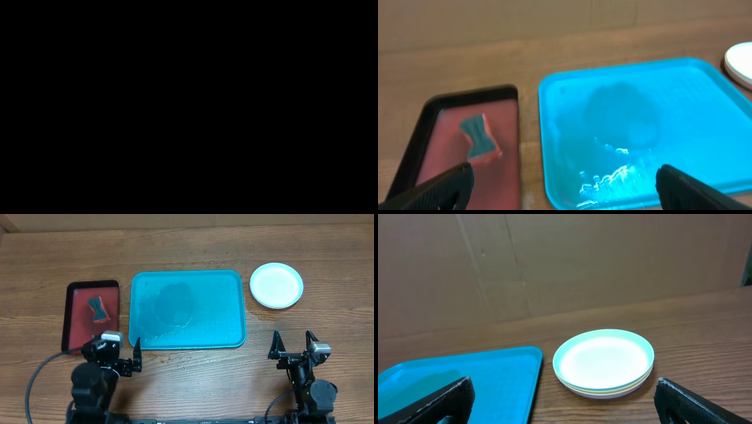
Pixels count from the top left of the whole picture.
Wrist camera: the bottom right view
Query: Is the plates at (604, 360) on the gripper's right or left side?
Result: Right.
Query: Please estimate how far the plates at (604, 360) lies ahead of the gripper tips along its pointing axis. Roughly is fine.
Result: About 9in.
